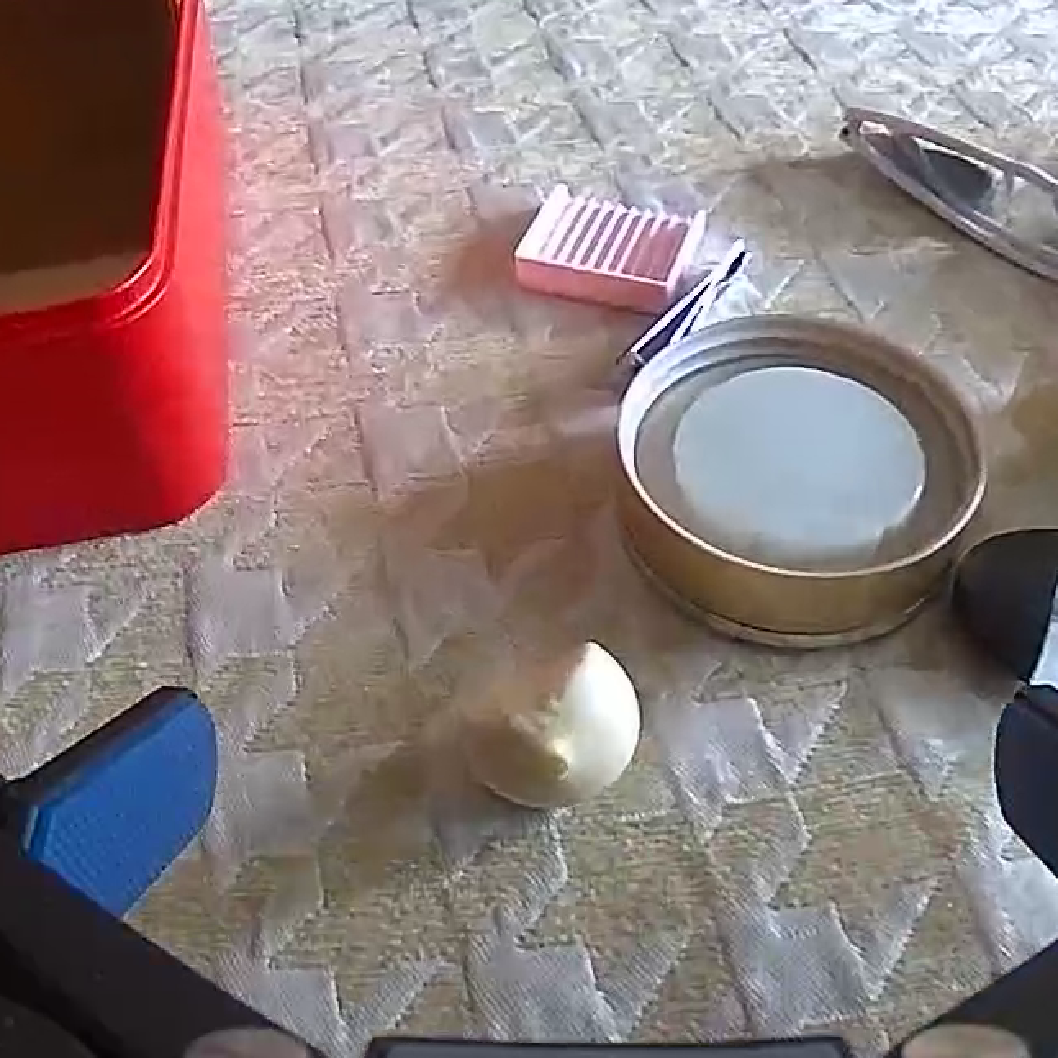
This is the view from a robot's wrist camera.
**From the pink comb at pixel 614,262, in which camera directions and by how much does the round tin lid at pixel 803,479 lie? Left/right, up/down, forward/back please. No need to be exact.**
Right by 4 cm, down by 5 cm and back by 7 cm

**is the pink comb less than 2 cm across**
No

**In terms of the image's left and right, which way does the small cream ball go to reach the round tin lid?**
Right

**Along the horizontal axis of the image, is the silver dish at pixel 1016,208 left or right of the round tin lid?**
Right

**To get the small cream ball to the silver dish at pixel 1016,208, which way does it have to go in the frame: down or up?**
Up

